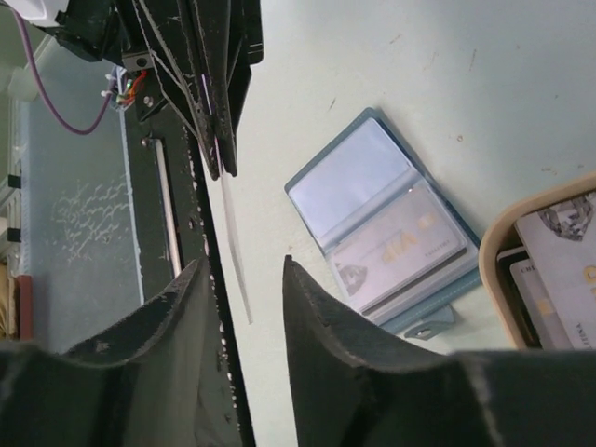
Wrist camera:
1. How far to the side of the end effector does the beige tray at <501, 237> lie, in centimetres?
Right by 15.0 centimetres
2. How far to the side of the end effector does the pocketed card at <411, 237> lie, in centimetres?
Right by 11.5 centimetres
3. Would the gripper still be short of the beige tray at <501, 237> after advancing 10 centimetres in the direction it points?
No
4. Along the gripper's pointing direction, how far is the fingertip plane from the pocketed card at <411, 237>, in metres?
Approximately 0.086 metres
